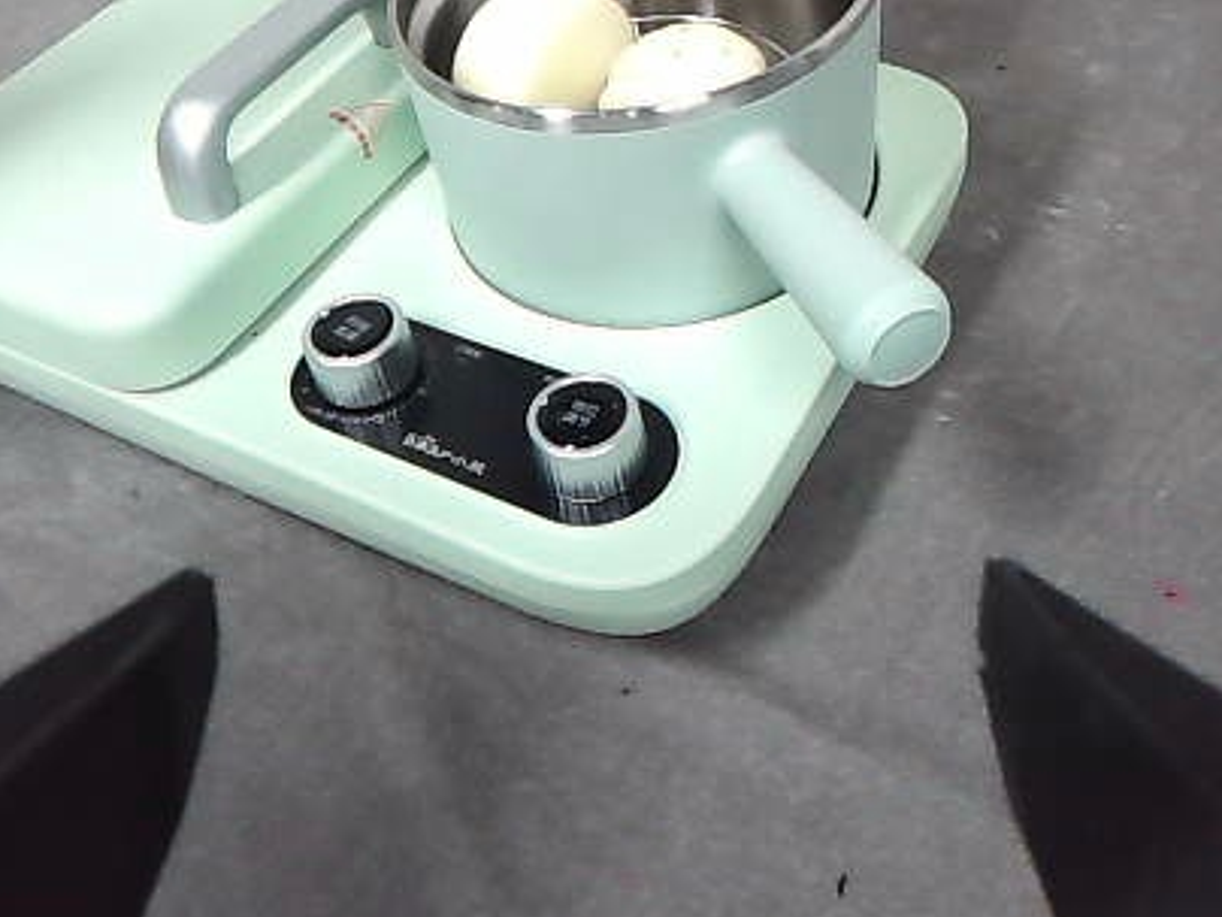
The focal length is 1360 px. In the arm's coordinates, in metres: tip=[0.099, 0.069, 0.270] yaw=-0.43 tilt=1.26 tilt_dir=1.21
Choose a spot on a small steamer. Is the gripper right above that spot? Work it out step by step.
Small steamer: pixel (636, 210)
Going straight down, the gripper lands: below the picture
Error right in the picture ≈ -0.014 m
Error up in the picture ≈ 0.247 m
Picture right, in the arm's axes = (cos(yaw), sin(yaw)) = (cos(-0.43), sin(-0.43)) = (0.909, -0.417)
Picture up, in the arm's axes = (-sin(yaw), cos(yaw)) = (0.417, 0.909)
Move = error right * picture right + error up * picture up = -0.014 * (0.909, -0.417) + 0.247 * (0.417, 0.909) = (0.090, 0.230) m
New position = tip + move = (0.099, 0.069) + (0.090, 0.230) = (0.189, 0.299) m
Length of the move = sqrt(0.090^2 + 0.230^2) = 0.247 m
Lined up (within 0.02 m)? 0.247 >= 0.02, so no
